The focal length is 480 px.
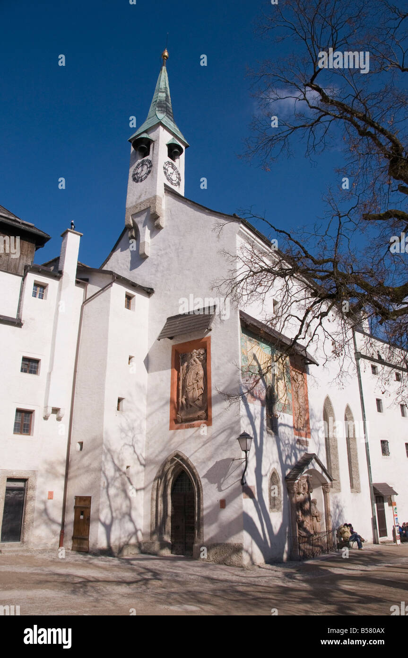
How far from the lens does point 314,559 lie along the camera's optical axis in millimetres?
17219

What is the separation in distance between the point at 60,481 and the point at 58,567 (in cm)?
496

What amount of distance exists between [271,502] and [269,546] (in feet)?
4.71

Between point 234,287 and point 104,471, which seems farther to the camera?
point 104,471

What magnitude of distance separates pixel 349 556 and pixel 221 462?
7.11 m

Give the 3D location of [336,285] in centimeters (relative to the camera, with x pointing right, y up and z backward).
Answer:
(261, 85, -938)

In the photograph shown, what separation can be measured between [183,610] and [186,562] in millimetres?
7019

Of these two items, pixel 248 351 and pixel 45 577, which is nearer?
pixel 45 577

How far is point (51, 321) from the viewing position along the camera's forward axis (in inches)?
733

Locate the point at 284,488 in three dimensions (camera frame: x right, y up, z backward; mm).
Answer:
(2925, -5791, -17375)

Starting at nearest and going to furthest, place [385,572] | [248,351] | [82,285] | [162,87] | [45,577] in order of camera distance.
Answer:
1. [45,577]
2. [385,572]
3. [248,351]
4. [82,285]
5. [162,87]

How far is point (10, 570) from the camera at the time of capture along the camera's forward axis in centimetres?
1179

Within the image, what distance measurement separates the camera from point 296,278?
34.4ft

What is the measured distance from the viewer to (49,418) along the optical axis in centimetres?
1756

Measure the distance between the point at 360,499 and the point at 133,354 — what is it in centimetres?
1410

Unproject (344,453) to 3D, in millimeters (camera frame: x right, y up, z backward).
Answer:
(7130, -6280, -24156)

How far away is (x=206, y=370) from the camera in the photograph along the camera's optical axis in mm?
16891

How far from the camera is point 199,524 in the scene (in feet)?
50.9

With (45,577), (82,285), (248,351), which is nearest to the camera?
(45,577)

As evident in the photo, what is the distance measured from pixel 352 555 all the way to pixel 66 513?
1111 cm

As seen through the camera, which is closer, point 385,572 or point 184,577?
point 184,577

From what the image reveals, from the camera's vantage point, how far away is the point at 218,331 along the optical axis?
1688cm

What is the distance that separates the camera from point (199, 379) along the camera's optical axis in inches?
670
